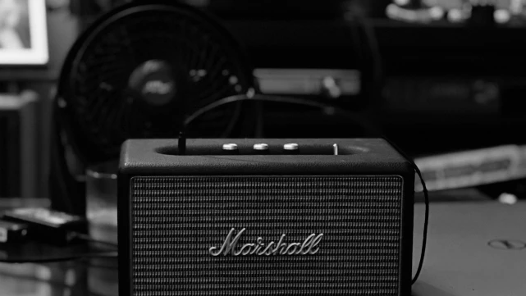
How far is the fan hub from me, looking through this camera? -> 1677 mm or so.
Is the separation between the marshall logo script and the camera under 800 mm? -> No.
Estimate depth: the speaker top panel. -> 1192 mm.
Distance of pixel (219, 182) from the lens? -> Estimated at 1167 mm.
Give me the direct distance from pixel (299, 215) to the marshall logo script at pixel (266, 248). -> I get 42 mm.
